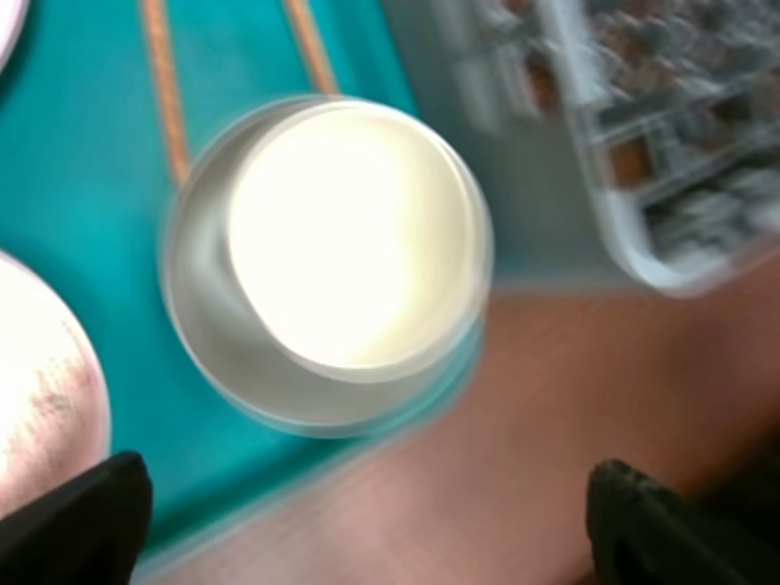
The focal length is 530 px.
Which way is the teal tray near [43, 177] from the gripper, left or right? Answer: left
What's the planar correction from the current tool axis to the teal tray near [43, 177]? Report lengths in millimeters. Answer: left by 126 millimeters / up by 24 millimeters
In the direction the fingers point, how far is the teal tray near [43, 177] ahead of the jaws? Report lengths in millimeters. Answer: approx. 129 millimeters
